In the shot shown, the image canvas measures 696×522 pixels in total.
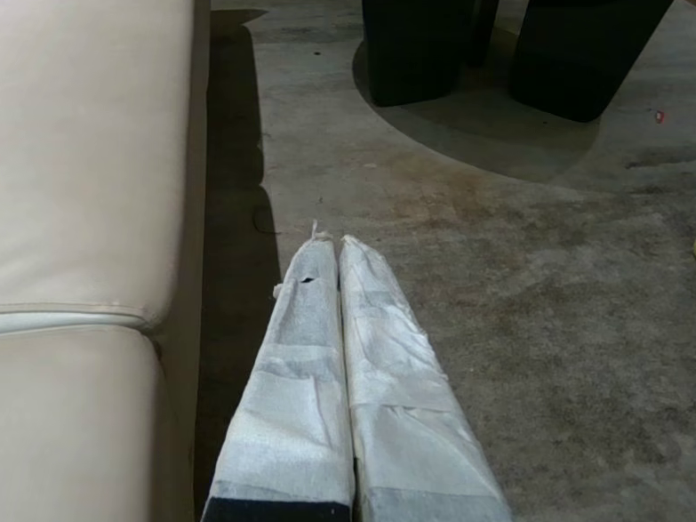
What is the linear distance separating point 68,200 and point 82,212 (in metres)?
0.023

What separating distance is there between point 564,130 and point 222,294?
94.7 cm

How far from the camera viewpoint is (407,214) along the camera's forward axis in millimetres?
1193

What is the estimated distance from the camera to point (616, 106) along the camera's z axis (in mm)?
1563

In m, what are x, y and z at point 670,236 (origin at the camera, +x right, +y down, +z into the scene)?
(0.618, -0.046, 1.193)

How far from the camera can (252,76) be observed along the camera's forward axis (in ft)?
5.254

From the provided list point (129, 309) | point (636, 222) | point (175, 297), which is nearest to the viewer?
point (129, 309)

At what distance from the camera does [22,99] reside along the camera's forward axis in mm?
611

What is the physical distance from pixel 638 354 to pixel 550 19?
32.23 inches

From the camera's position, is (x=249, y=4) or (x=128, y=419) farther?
(x=249, y=4)

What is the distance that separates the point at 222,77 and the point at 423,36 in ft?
1.841

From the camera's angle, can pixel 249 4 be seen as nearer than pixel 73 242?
No

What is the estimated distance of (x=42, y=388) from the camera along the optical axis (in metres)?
0.360

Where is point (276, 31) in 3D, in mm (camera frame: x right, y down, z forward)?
(-232, -721, 1824)

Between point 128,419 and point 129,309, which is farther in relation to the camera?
point 129,309

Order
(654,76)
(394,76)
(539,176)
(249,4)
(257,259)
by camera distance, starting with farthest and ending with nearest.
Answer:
(249,4) → (654,76) → (394,76) → (539,176) → (257,259)

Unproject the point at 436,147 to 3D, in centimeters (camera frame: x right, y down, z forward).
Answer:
(19.9, -26.2, 138.1)

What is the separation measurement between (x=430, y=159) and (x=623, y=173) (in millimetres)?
417

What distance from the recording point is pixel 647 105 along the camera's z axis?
157.8 centimetres

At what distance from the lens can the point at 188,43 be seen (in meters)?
0.783

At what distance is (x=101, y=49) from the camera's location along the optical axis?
0.720 m

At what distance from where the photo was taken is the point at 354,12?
1.962 m

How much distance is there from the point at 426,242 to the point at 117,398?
2.754 feet
